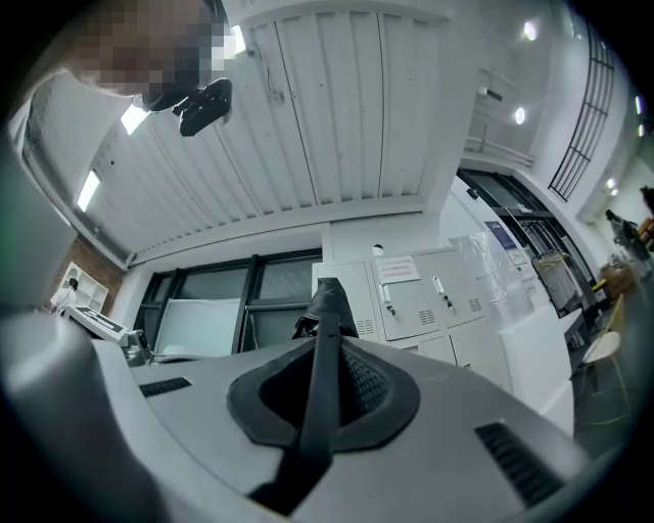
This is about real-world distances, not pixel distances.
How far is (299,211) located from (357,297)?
1344 millimetres

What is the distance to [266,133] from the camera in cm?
106.7

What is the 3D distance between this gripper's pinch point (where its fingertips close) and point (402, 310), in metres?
0.667

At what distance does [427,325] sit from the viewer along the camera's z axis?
59.0cm

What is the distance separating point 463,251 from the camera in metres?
0.769

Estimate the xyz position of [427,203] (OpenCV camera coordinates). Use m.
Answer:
(1.101, -0.625, 1.474)

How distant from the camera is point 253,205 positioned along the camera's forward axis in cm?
167.4

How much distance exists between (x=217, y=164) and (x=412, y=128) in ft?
6.272

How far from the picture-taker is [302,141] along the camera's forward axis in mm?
1169

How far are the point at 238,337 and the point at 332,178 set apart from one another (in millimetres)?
1880

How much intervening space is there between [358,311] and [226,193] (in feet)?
5.983

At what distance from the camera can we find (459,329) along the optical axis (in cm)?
54.4

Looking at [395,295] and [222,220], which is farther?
[222,220]

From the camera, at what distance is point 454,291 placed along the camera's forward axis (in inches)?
25.51

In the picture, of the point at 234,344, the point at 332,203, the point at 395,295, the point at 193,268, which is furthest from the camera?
the point at 193,268

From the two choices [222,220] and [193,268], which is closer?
[222,220]

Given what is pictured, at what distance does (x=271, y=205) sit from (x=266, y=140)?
73.4 cm

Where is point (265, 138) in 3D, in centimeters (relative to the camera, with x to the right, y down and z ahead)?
(-55.4, -108.3, 110.3)

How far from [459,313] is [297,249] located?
5.583 ft

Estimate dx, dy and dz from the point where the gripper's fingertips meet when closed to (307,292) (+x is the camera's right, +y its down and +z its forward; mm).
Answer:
(-224, 309, 1591)

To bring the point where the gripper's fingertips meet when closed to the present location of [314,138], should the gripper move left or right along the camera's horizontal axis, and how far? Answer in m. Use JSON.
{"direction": "left", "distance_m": 0.112}

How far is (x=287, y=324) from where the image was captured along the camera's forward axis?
1447mm

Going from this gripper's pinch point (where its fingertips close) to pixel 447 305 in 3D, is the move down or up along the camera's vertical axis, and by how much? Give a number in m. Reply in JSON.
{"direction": "down", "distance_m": 0.165}

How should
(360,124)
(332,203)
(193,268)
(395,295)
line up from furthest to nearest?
(193,268)
(332,203)
(360,124)
(395,295)

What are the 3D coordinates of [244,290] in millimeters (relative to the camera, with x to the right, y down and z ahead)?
(-949, 346, 1627)

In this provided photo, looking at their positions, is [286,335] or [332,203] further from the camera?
[332,203]

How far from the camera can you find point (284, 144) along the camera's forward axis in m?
1.172
